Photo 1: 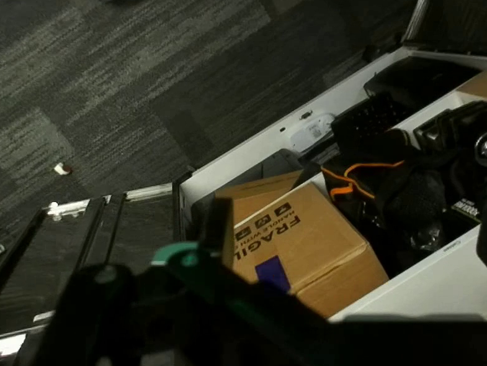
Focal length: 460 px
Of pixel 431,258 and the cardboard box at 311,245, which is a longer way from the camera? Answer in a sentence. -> Measured from the camera, the farther of pixel 431,258 and the cardboard box at 311,245 is the cardboard box at 311,245.
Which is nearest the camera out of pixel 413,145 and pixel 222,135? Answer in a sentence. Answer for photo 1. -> Comparing pixel 413,145 and pixel 222,135, the smaller distance from the camera belongs to pixel 413,145.
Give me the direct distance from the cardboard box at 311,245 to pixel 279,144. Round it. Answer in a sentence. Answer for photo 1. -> The segment joining the cardboard box at 311,245 and pixel 279,144 has a length of 64 cm.
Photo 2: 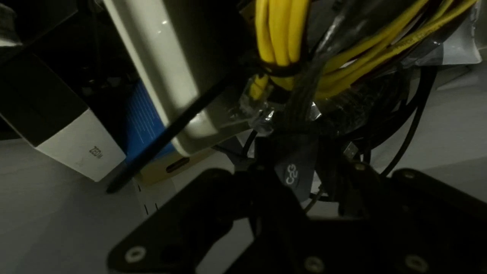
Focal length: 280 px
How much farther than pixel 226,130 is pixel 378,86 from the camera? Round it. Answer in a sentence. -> Behind pixel 226,130, at a greater camera distance, sits pixel 378,86, by 11 cm.
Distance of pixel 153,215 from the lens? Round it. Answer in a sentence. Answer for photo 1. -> The scene depth at pixel 153,215 is 118 cm.
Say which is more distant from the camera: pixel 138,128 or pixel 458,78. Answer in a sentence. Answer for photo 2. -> Between pixel 458,78 and pixel 138,128, the one that lies farther from the camera is pixel 138,128.
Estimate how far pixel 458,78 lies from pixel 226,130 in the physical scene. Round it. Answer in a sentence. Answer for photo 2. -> Measured point to point, pixel 226,130 and pixel 458,78 are 25 cm apart.
